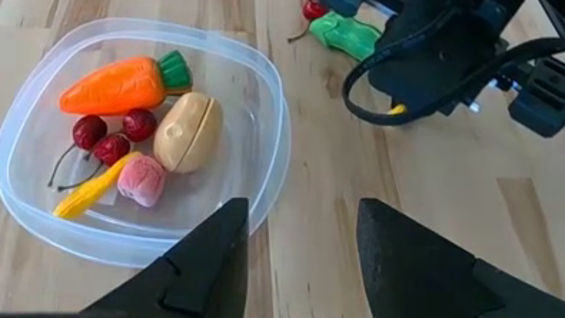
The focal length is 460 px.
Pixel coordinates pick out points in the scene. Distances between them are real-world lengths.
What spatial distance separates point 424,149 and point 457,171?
0.098ft

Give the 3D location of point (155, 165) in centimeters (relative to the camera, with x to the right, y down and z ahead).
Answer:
(-8.3, 0.4, 29.9)

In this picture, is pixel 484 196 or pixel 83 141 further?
pixel 484 196

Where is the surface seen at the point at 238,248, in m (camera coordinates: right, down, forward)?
(-0.008, 0.016, 0.084)

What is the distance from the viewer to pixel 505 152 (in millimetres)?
387

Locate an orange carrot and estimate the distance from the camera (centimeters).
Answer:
(118, 85), 31.4 centimeters

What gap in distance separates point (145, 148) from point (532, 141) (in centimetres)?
31.9

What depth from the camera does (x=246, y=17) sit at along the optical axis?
43.1 centimetres

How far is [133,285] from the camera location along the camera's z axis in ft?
0.213

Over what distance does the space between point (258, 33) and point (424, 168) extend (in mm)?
189

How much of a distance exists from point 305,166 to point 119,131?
137 millimetres

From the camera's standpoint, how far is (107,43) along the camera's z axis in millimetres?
386

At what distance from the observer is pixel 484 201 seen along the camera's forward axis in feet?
1.173

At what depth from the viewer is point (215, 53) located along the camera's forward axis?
15.53 inches

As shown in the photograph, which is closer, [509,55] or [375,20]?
[509,55]

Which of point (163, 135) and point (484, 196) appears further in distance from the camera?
point (484, 196)

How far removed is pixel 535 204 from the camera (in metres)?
0.363

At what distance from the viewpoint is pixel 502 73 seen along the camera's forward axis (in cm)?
25.5
